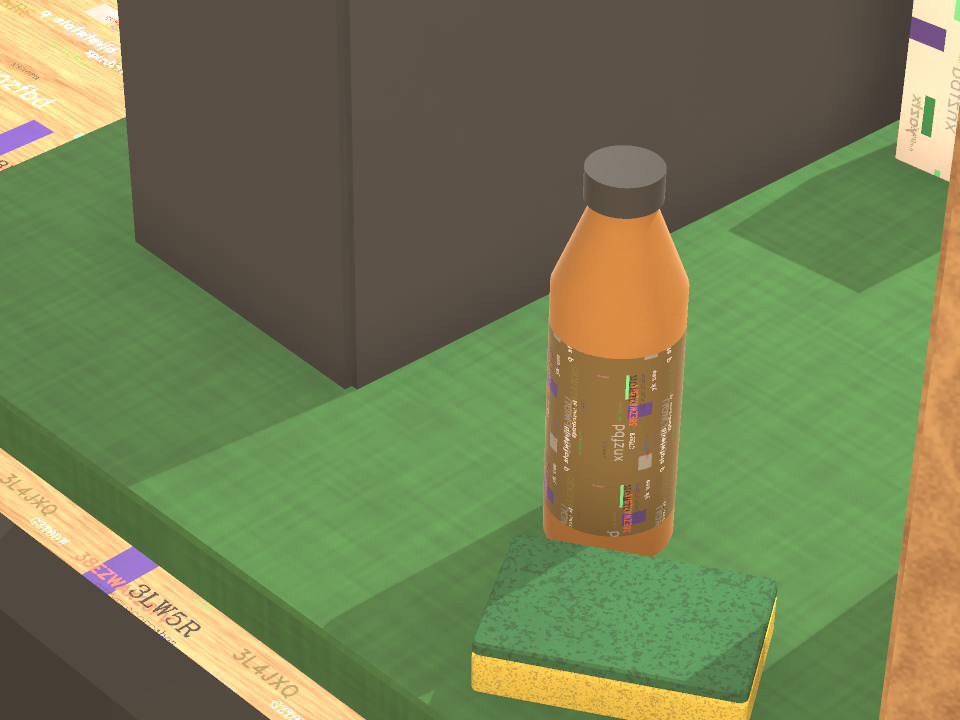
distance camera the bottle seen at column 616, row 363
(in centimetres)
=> About 99.7 centimetres.
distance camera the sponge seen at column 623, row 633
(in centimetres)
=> About 98.4 centimetres.
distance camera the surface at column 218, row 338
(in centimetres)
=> About 117.7 centimetres.
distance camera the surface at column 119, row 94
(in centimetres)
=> About 283.7 centimetres.
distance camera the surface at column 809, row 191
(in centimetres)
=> About 128.1 centimetres.
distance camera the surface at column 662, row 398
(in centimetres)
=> About 101.4 centimetres.
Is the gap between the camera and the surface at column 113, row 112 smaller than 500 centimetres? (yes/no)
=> Yes.
